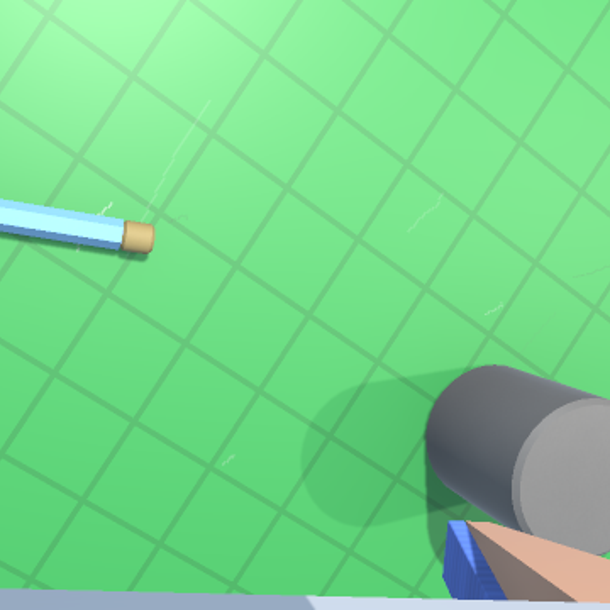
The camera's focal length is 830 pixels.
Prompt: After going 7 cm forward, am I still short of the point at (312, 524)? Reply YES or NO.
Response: YES

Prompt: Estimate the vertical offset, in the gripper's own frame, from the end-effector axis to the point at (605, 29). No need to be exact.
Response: up 8 cm

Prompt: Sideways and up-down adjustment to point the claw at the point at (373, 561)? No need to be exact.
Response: right 7 cm, then down 9 cm

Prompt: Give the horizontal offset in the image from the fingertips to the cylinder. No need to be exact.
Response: right 10 cm

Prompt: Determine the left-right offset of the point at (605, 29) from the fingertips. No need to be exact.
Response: right 14 cm

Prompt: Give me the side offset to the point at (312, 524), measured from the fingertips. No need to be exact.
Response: right 5 cm

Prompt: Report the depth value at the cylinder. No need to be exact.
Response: 21 cm

